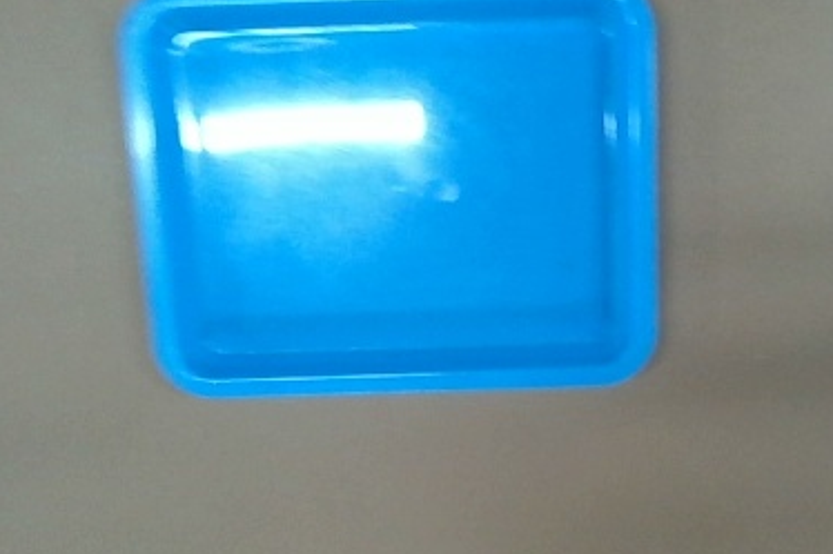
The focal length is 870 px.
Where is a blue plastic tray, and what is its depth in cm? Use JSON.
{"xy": [393, 172], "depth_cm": 57.8}
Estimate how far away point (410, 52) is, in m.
0.56
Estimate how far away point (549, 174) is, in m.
0.58
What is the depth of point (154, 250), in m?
0.56
